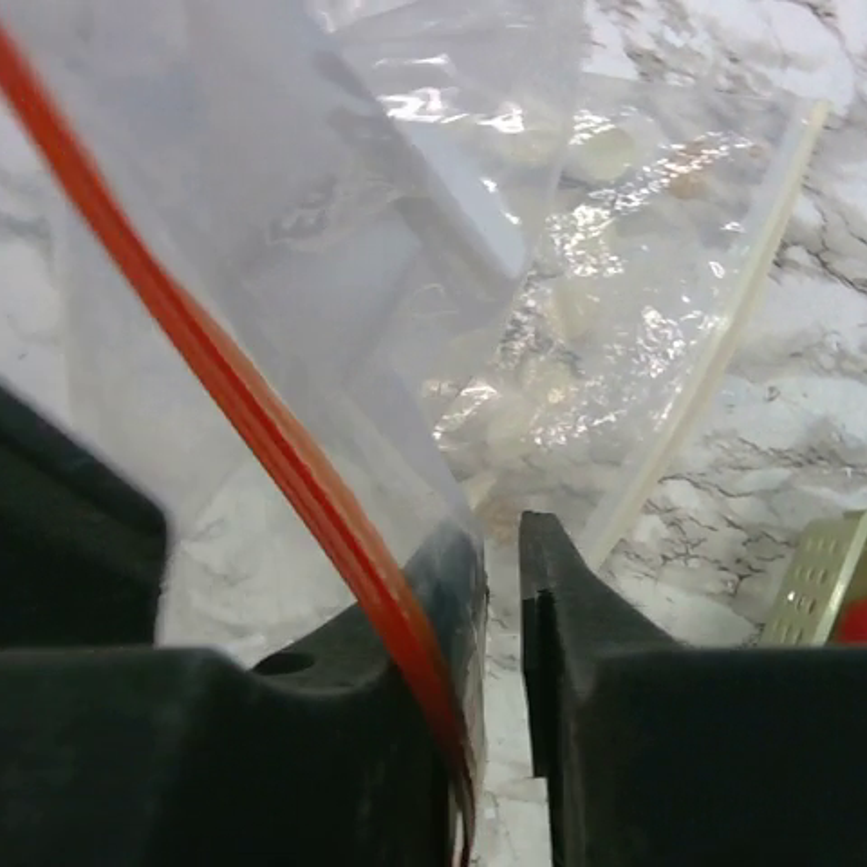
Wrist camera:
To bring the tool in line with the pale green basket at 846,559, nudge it right.
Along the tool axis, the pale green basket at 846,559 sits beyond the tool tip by 2.6 in.
